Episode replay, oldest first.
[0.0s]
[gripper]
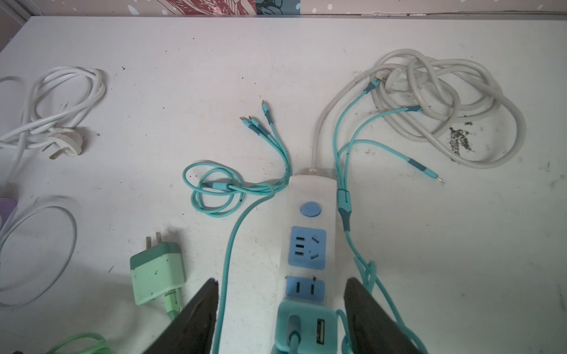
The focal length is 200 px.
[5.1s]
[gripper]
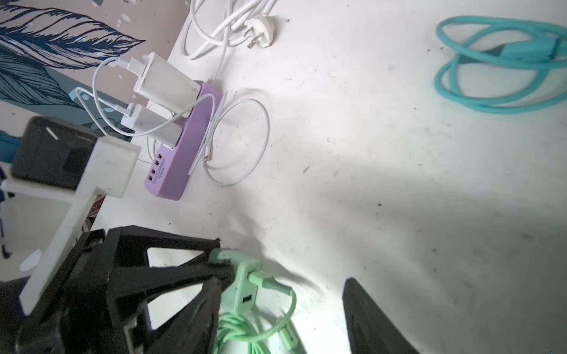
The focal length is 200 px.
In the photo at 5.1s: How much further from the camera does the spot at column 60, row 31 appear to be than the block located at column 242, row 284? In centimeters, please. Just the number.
20.5

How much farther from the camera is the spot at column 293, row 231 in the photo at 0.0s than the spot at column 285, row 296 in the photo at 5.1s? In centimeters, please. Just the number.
3.2

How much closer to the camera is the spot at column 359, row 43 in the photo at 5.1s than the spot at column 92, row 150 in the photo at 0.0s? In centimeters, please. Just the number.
10.1

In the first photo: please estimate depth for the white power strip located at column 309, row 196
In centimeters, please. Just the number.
20.7

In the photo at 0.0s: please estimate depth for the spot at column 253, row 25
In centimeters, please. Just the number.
36.0

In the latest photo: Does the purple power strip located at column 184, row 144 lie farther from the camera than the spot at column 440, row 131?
Yes.

